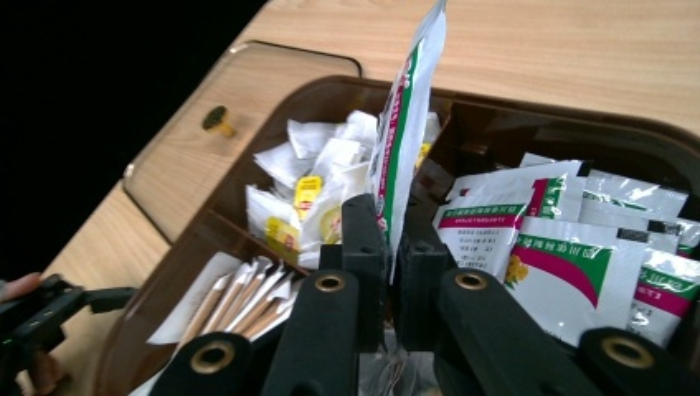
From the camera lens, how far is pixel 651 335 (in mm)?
129

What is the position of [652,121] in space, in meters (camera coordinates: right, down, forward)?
(0.125, -0.031, 0.146)

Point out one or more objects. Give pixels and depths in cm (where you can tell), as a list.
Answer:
- flat foil sachet (405, 124)
- brown compartment box (578, 124): 16.6 cm

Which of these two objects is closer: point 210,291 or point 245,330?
point 245,330

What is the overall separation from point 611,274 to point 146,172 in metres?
0.451

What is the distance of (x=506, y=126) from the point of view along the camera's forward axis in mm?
194

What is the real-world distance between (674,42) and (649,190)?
0.139 m

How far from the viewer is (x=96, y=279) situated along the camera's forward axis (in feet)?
1.193

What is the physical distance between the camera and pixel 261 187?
26.3 centimetres

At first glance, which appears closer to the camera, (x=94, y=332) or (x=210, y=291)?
(x=210, y=291)

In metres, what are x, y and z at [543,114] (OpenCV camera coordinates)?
(0.094, -0.040, 0.173)

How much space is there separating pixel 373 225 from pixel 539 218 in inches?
4.34

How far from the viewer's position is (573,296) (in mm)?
141

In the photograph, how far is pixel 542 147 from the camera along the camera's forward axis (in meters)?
0.190

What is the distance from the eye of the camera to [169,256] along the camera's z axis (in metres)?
0.235

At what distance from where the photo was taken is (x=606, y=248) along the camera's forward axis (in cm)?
13.9

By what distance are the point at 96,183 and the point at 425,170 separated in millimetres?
530

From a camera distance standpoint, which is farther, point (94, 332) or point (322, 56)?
point (322, 56)
